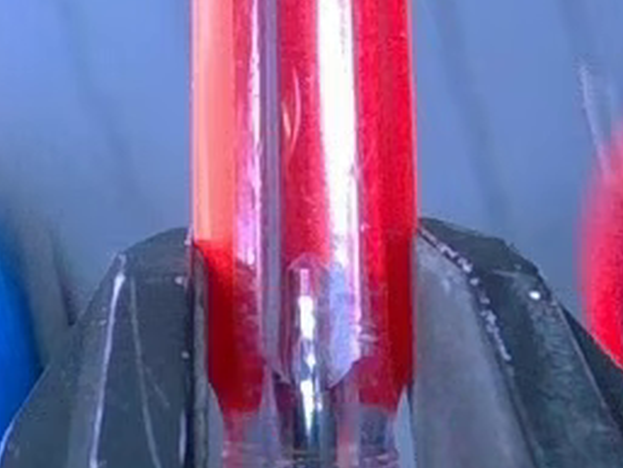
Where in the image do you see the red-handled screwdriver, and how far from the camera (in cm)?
(301, 195), 9.6 cm

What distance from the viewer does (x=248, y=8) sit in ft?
0.329

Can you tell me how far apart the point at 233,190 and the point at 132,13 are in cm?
10.7

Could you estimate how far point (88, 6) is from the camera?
7.56 inches

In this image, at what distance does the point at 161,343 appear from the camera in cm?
7.7

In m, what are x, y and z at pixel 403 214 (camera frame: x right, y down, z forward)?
(0.009, -0.002, 0.100)

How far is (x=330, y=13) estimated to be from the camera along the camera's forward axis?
0.100 metres

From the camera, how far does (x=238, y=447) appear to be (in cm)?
9.6

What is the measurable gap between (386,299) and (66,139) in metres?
0.124

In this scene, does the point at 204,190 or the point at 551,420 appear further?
the point at 204,190

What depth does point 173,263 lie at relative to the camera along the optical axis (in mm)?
89

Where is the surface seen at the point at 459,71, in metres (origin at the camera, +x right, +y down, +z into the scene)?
(0.030, -0.033, 0.196)

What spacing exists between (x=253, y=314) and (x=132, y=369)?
24mm

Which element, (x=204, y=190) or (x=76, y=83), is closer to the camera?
(x=204, y=190)

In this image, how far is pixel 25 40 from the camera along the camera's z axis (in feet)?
0.638

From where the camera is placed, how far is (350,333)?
9.6cm

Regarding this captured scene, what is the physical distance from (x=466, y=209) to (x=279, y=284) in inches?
4.59

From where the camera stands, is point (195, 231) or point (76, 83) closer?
point (195, 231)
